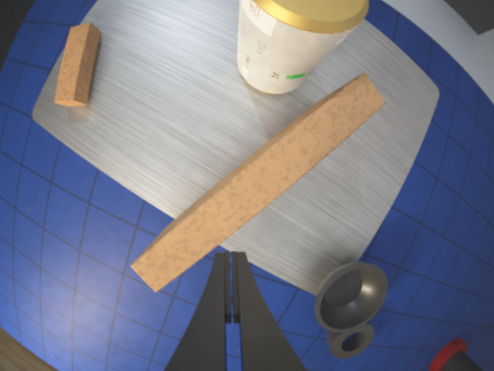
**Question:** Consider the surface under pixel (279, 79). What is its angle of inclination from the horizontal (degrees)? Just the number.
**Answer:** 90

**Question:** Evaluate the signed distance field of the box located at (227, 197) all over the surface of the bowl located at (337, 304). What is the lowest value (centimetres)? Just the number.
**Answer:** 10.5

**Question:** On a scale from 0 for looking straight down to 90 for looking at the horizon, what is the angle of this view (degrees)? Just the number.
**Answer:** 7

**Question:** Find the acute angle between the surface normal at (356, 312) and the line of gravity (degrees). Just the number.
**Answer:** 60

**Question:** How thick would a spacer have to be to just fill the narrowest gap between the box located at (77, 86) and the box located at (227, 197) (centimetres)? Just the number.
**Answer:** 14.7

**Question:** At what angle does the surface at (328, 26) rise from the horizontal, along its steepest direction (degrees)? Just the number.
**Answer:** 44

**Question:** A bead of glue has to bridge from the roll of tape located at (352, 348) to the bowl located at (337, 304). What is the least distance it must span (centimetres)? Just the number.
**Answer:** 1.3

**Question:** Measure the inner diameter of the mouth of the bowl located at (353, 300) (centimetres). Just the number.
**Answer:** 7.2

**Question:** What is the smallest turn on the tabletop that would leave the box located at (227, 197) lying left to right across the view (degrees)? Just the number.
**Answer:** 39

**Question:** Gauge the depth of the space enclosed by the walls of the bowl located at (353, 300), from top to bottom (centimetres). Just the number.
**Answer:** 2.4

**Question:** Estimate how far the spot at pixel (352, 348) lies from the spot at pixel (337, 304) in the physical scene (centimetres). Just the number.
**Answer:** 8.0

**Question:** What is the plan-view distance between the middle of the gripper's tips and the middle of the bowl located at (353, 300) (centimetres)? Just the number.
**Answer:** 14.8

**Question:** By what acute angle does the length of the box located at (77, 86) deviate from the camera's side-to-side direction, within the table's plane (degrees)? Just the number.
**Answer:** 85

